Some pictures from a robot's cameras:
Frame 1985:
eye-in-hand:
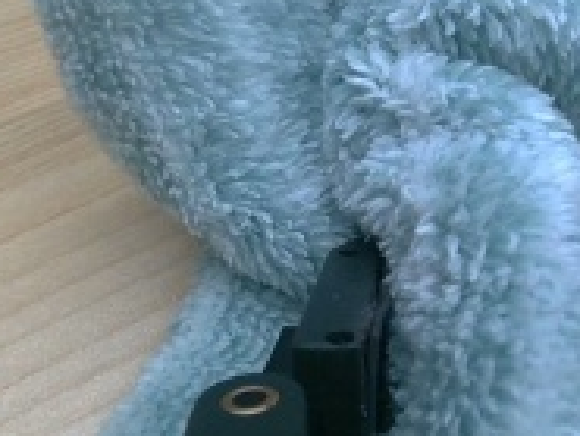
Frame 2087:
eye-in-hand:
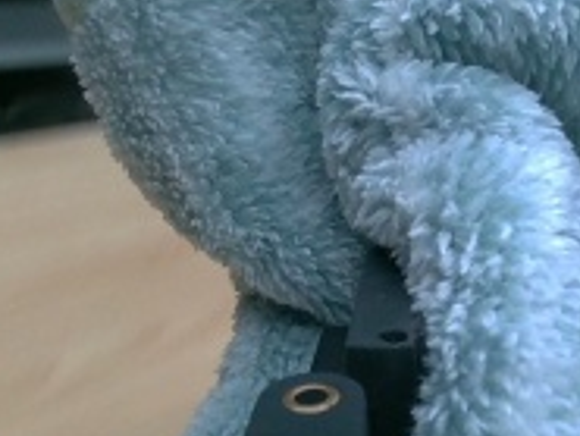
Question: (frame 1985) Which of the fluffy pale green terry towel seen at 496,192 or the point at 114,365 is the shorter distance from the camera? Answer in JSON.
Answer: {"result": "fluffy pale green terry towel seen at 496,192"}

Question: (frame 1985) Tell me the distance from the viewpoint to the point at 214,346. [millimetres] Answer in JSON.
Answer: {"result_mm": 101}

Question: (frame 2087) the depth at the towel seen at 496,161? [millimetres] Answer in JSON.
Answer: {"result_mm": 78}

